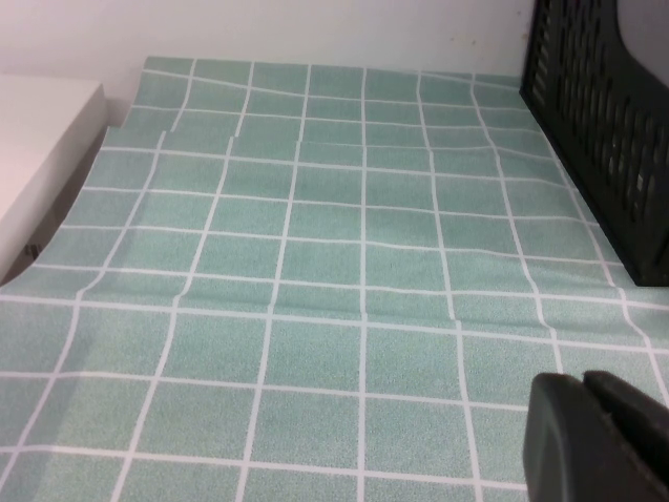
Relative to the camera, the surface at 80,160 sits at a depth of 480 mm.
Of the white ledge @ 40,146 and the surface at 228,97, the camera is farther from the surface at 228,97.
Between the surface at 445,139 and the surface at 227,277, the nearer to the camera turns out to be the surface at 227,277.
In this image, the surface at 208,247 is behind the surface at 14,438 by roughly 111 mm.
In camera coordinates, the surface at 621,296 has a depth of 367 mm.
